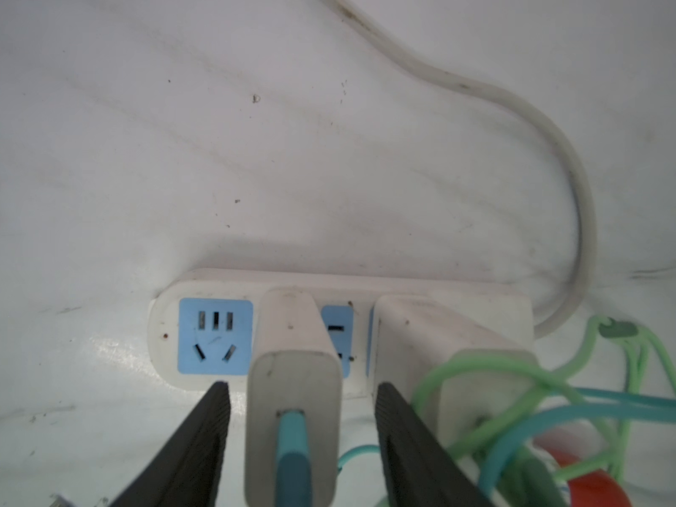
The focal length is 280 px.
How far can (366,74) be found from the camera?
15.6 cm

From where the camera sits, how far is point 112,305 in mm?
140

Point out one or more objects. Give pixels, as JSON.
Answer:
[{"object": "white block-shaped charging adapter", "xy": [290, 342]}, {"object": "white-and-blue plastic power strip", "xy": [433, 287]}]

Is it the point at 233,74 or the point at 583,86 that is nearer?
the point at 233,74

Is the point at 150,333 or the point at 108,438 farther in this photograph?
the point at 108,438

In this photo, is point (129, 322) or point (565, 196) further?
point (565, 196)

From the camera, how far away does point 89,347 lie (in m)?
0.14

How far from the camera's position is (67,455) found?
14.3 centimetres

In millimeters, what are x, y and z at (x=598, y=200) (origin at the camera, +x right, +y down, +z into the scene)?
(156, -31, 193)

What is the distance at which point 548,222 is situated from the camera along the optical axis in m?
0.19

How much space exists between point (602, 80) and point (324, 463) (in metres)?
0.24

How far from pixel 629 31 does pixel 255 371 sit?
0.27 m

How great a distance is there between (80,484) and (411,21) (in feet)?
0.99

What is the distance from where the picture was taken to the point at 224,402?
0.09 meters

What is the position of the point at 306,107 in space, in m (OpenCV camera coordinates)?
(-0.018, -0.074, 0.150)

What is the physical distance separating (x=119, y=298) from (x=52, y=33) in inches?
5.05

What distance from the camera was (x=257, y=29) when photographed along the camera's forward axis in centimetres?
14.1

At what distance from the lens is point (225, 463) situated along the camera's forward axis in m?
0.16
